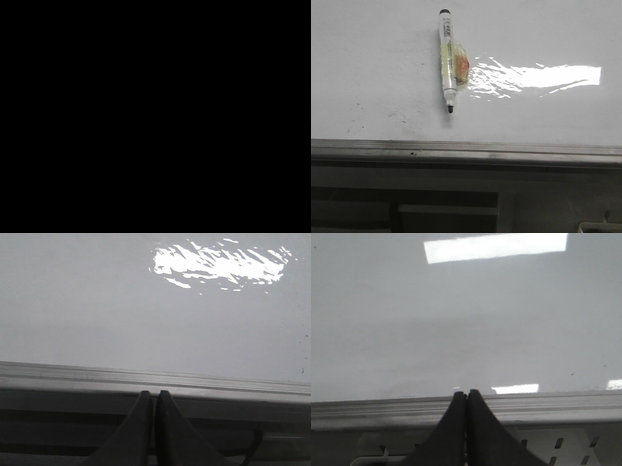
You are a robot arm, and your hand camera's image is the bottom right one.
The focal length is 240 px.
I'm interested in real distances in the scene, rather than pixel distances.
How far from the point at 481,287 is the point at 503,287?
2.0cm

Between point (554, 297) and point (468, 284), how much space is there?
0.248 feet

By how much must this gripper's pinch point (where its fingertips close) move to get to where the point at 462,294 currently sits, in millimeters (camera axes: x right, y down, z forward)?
(-6, -75, 90)

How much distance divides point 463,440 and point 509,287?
6.15 inches

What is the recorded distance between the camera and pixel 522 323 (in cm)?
20.6

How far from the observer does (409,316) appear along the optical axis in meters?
0.209

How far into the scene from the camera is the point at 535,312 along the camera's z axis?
0.207 metres

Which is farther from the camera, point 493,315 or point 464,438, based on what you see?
point 493,315

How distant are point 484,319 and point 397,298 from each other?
0.255ft

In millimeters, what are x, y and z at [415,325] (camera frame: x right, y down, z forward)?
(-47, -17, 209)

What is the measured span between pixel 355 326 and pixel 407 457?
170mm

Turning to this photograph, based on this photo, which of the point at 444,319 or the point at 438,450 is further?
the point at 444,319

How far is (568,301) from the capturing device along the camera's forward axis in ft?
0.684

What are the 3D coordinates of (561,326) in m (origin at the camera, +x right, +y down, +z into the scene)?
(0.081, -0.016, 0.206)

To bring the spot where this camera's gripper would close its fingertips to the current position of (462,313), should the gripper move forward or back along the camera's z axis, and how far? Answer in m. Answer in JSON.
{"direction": "forward", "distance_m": 0.091}

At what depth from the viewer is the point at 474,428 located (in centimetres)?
8.3

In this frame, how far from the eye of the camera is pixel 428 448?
2.71 inches

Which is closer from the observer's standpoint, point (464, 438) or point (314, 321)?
point (464, 438)

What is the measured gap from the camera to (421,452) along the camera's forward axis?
67 millimetres

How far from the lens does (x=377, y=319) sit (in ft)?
0.683

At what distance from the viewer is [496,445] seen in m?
0.071

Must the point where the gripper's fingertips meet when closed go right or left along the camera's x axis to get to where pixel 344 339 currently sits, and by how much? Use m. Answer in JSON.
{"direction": "left", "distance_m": 0.108}

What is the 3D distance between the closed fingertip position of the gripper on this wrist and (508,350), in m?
0.098

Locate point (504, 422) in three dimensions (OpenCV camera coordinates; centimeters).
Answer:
(2.7, 5.8, 17.8)

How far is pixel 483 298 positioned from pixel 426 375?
0.083 m
